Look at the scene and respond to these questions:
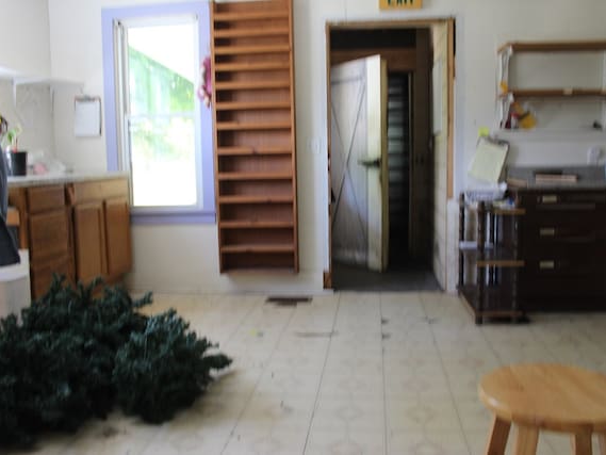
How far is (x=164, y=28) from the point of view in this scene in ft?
15.8

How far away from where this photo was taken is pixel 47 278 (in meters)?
3.74

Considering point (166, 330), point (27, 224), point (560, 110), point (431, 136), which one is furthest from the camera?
point (431, 136)

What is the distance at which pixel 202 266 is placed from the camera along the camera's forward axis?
4.92 meters

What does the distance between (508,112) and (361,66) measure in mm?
1710

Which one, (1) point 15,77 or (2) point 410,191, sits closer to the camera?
(1) point 15,77

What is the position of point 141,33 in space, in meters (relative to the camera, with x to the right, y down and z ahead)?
(-1.23, -1.48, 4.85)

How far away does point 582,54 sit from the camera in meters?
4.36

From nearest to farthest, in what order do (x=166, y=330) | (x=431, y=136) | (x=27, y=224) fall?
(x=166, y=330), (x=27, y=224), (x=431, y=136)

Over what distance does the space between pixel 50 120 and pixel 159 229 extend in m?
1.19

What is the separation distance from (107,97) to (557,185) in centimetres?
328

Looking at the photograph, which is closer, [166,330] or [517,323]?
[166,330]

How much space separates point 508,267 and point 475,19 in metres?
1.73

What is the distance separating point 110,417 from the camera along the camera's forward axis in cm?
262

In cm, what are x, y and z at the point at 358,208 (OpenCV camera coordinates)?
(52, -18, 595)

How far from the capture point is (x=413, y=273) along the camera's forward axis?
18.3 ft

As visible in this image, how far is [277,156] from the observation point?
474 cm

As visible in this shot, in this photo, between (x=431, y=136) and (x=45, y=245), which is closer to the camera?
(x=45, y=245)

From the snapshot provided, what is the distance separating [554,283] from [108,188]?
309 cm

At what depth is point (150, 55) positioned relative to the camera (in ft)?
16.0

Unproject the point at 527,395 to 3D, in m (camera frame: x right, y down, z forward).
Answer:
(0.58, 0.44, 1.65)

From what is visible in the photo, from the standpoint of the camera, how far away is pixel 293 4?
4.61 metres

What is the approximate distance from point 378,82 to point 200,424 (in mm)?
3796
